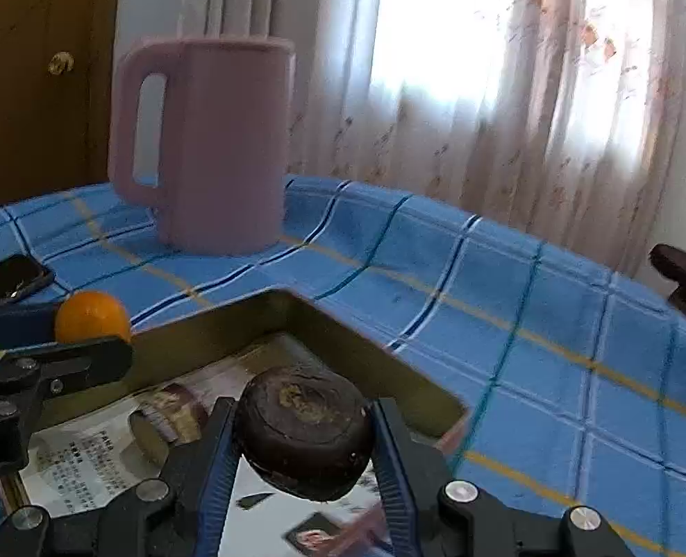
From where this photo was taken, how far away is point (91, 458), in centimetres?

17.6 centimetres

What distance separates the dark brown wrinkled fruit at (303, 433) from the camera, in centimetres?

10.1 centimetres

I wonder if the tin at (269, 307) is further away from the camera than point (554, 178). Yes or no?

no

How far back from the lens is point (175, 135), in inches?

14.5 inches

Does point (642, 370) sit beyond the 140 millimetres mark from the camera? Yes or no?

yes

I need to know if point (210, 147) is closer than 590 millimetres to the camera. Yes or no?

yes

